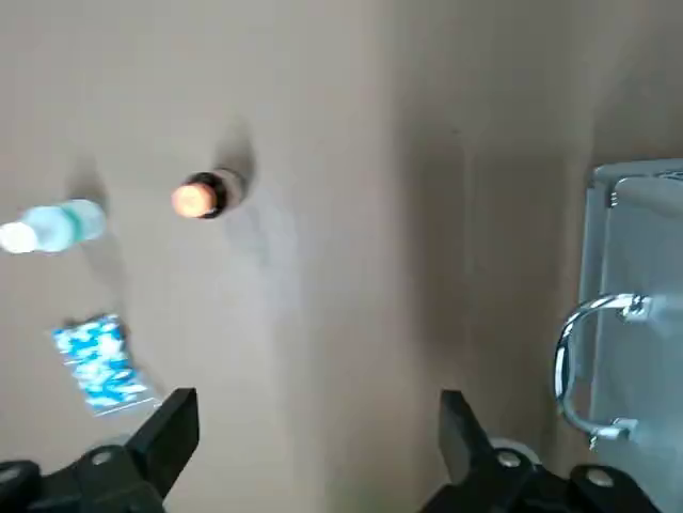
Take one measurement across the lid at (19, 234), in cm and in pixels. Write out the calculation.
True span ≈ 2.8 cm
Edges: (19, 222), (19, 252)
Span in the image = 252 - 222 = 30 px
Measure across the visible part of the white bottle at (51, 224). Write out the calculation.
True span ≈ 4.5 cm
Edges: (48, 206), (56, 252)
Span in the image = sqrt((56 - 48)^2 + (252 - 206)^2) = 47 px
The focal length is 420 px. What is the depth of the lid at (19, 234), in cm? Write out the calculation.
Depth = focal length * true span / span in the image = 420 * 2.8 / 30 = 39.2 cm
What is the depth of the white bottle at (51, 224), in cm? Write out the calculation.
Depth = focal length * true span / span in the image = 420 * 4.5 / 47 = 40.2 cm
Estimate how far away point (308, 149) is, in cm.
44.4
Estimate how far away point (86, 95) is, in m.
0.439
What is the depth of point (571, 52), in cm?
40.8
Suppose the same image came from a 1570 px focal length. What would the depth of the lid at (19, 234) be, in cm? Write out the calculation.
Depth = focal length * true span / span in the image = 1570 * 2.8 / 30 = 146.5 cm
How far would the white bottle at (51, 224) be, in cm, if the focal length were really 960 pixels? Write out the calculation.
Depth = focal length * true span / span in the image = 960 * 4.5 / 47 = 91.9 cm
